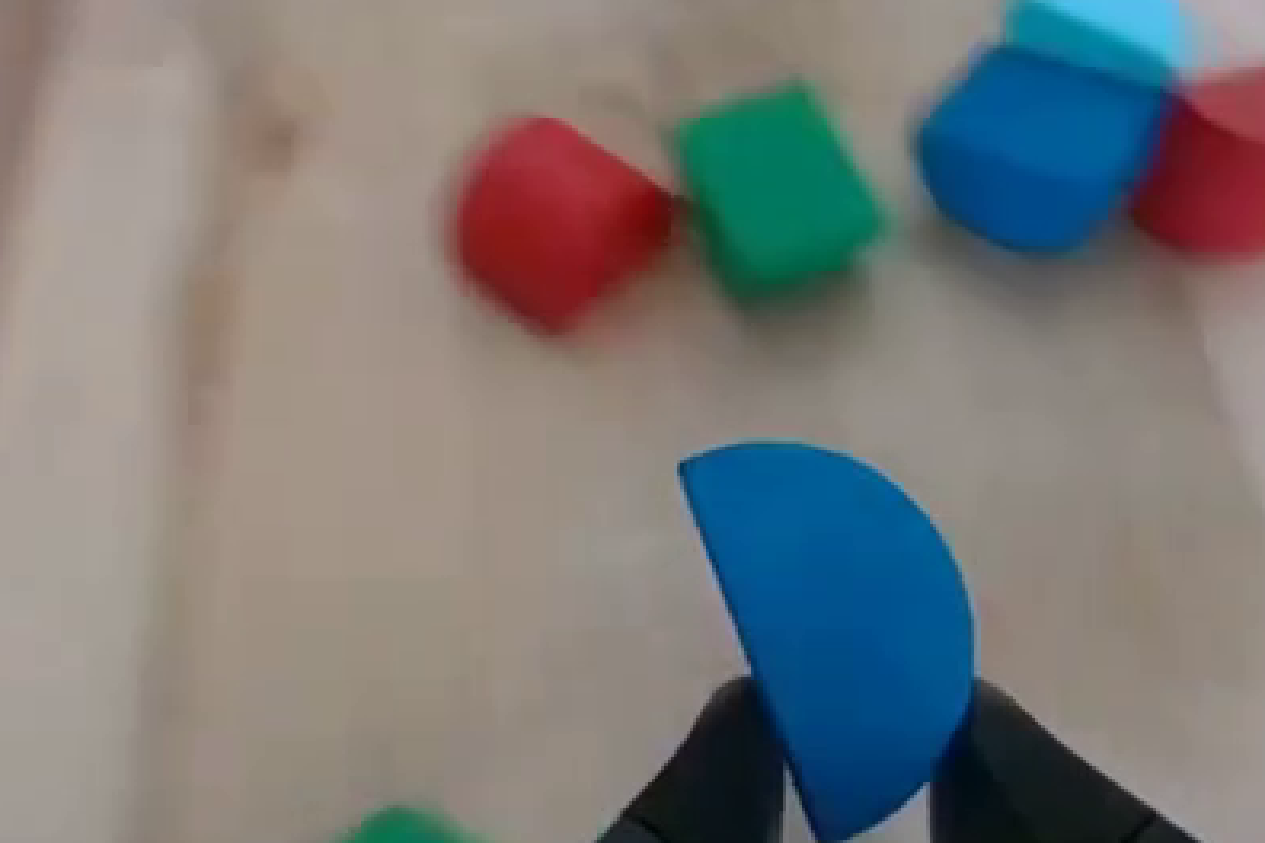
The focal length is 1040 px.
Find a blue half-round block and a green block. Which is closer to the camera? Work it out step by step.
Blue half-round block: at (838, 576), depth ≈ 9.7 cm
Green block: at (790, 215), depth ≈ 17.9 cm
Comparison: 9.7 < 17.9
Answer: blue half-round block
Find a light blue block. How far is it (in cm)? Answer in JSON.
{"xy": [1094, 17], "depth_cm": 18.3}
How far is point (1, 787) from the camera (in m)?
0.158
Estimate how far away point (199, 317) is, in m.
0.195
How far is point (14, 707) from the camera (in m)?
0.164
